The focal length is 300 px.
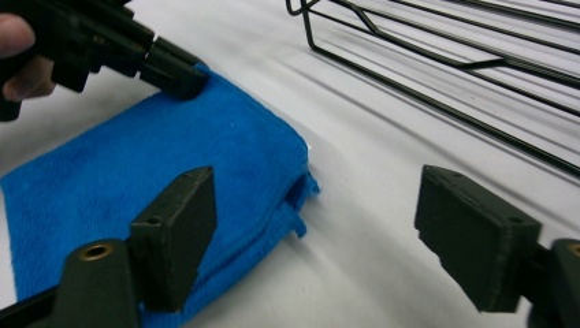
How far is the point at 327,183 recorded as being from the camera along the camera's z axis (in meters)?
0.16

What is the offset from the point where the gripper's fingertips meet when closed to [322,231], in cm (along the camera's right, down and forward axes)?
(0.7, 2.4, 3.2)

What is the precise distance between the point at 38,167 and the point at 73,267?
0.548ft

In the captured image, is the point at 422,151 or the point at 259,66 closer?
the point at 422,151

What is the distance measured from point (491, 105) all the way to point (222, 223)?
16.2cm

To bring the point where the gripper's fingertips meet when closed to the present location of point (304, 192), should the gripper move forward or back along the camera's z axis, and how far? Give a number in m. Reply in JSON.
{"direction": "forward", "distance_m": 0.034}

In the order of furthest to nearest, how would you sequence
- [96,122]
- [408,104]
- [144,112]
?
[96,122]
[144,112]
[408,104]

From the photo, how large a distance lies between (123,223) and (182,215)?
94 mm

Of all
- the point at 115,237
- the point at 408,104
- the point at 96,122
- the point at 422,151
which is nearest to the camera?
the point at 115,237

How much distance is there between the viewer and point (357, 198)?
0.15 metres

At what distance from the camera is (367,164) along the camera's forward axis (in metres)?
0.16

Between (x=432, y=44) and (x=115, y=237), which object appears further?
(x=432, y=44)

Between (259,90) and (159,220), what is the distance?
162mm

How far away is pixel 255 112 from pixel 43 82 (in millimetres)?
140

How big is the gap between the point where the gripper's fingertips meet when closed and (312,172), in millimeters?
54

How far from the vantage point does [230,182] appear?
0.16m

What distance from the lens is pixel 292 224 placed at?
0.446 feet

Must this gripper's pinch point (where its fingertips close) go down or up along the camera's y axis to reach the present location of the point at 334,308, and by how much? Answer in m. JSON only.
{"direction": "down", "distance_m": 0.052}

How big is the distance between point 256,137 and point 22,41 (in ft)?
0.42

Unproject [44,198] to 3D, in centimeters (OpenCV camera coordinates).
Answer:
(-13.8, 1.9, 16.6)

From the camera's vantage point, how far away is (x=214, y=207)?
0.311 ft

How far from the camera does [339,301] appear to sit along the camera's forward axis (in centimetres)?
12.6

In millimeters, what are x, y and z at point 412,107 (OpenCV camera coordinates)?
(75, -35, 179)

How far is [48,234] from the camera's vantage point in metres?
0.15

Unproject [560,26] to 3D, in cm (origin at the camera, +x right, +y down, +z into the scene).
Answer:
(17.7, -9.0, 19.3)

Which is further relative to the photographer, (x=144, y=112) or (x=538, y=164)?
(x=144, y=112)

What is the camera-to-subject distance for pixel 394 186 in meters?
0.15
